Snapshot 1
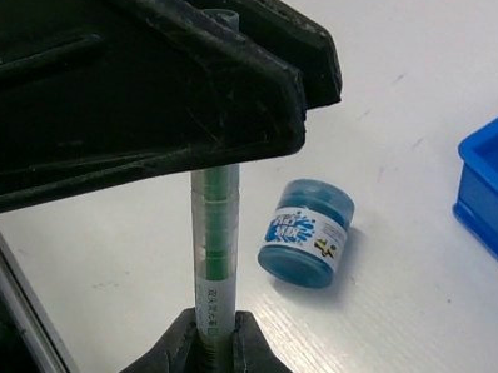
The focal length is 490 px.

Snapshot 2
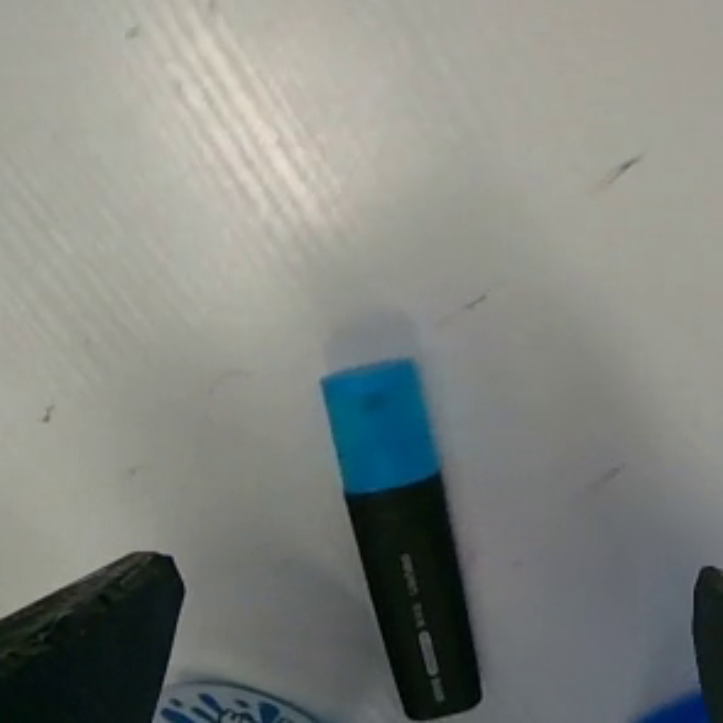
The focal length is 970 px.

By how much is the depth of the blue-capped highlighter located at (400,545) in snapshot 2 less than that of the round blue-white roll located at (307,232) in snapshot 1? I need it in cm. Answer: 11.0
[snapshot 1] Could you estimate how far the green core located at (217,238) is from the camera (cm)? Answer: 11.0
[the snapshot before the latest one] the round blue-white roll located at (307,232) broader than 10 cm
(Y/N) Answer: N
